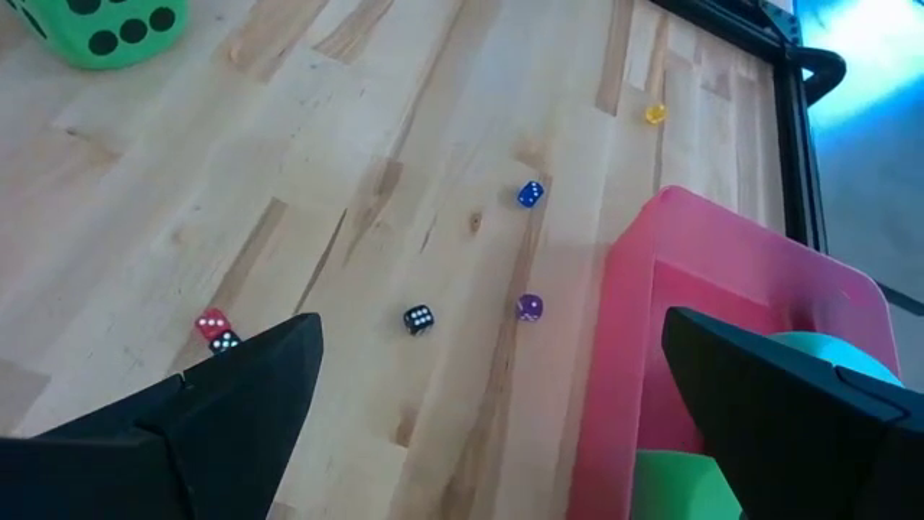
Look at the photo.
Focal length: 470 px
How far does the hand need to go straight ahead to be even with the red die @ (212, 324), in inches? About 4.8 in.
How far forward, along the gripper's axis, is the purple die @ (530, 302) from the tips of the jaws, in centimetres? 17.9 cm from the fingertips.
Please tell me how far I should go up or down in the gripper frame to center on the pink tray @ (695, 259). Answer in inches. For the arm to point straight at the pink tray @ (695, 259), its up/down shift in the end effector's frame is 2.7 in down.
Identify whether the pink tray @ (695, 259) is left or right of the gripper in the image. Right, judging by the image.
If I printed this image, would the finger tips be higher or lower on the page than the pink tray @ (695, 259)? The finger tips are lower in the image.
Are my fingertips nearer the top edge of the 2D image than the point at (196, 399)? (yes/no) Yes.
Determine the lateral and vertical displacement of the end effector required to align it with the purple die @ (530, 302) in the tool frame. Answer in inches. Go 1.4 in to the right and 3.0 in down.
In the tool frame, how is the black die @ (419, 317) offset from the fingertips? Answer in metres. The hand-frame displacement from the fingertips to the black die @ (419, 317) is 0.034 m to the left, 0.073 m down and 0.152 m forward.
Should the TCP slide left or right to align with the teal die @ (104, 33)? Going by the photo, left.
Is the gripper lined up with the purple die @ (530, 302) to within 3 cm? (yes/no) no
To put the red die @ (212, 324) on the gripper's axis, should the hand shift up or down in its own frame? In the gripper's own frame, the vertical direction toward the red die @ (212, 324) is down.
